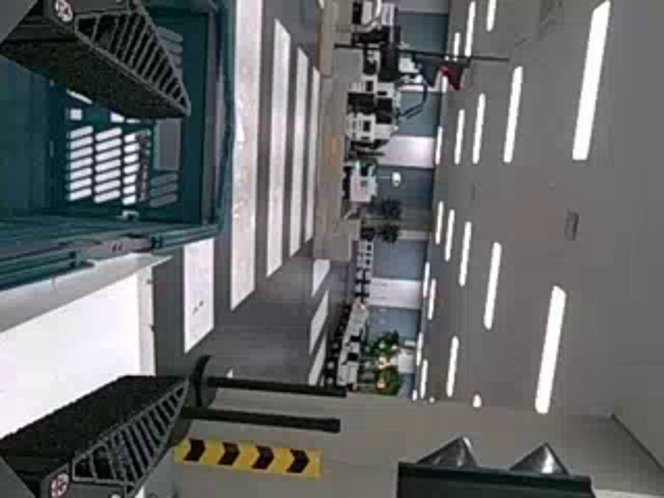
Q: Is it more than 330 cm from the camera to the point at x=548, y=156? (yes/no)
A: Yes
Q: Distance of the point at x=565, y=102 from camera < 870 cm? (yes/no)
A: Yes
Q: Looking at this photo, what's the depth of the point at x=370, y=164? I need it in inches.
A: Approximately 373.1 in
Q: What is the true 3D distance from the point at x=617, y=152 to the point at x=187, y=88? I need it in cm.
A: Approximately 361.5 cm
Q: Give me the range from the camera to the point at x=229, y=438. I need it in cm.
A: Approximately 254.7 cm
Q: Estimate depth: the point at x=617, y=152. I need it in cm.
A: Approximately 317.9 cm
